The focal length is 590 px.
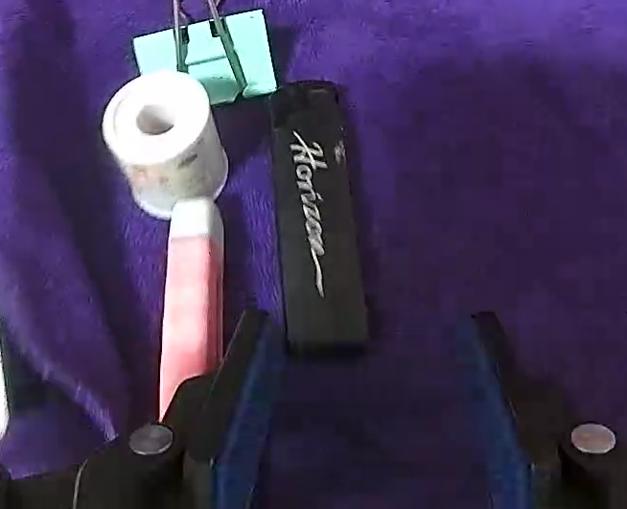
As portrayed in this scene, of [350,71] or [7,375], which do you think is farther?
[350,71]

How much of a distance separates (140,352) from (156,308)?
13 millimetres

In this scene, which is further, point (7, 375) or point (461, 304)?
point (461, 304)

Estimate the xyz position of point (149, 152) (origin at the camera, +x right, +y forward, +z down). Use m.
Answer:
(-0.041, 0.140, -0.024)

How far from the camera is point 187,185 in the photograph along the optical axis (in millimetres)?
150

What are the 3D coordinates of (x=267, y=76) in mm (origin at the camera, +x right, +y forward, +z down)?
(-15, 173, -54)

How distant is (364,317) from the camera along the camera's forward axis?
14.3 centimetres

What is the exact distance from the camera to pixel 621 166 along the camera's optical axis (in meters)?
0.166

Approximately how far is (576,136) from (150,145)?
12.9cm

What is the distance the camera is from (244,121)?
0.177m

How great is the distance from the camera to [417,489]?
0.135m

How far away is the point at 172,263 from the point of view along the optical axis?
142mm

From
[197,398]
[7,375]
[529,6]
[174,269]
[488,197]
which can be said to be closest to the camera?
[197,398]

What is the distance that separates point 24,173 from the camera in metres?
0.143

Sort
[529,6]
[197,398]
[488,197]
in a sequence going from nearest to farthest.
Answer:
[197,398], [488,197], [529,6]

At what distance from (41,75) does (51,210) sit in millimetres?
49

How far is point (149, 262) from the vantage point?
161mm

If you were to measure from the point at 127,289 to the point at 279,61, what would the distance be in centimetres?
8.8

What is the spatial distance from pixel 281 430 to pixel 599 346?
0.087 meters

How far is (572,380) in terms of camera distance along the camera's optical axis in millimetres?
143

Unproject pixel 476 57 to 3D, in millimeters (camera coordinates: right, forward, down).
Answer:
(54, 184, -66)

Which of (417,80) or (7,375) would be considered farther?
(417,80)

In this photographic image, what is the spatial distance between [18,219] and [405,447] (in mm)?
111
